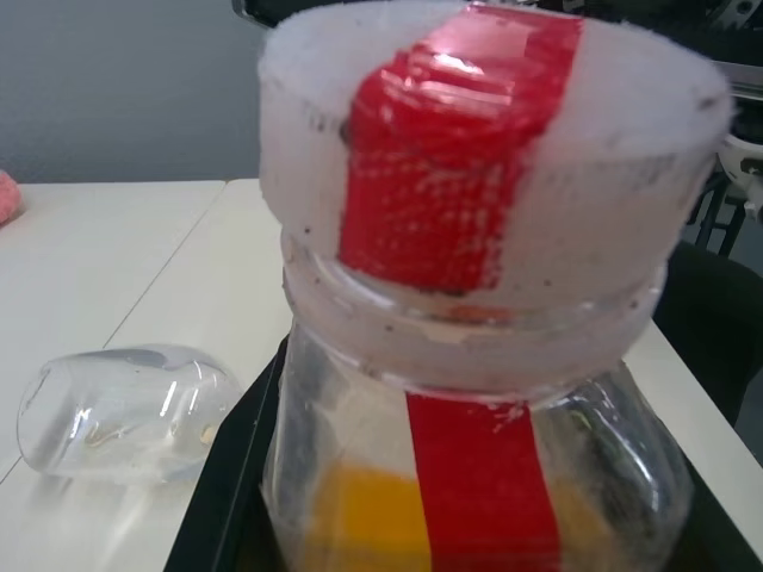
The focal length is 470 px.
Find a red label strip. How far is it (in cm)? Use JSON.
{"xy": [448, 118], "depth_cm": 11.1}
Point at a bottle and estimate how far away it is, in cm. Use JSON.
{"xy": [485, 172], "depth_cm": 11.1}
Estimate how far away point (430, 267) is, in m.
0.112
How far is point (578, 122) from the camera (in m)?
0.123
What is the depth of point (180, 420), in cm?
24.3
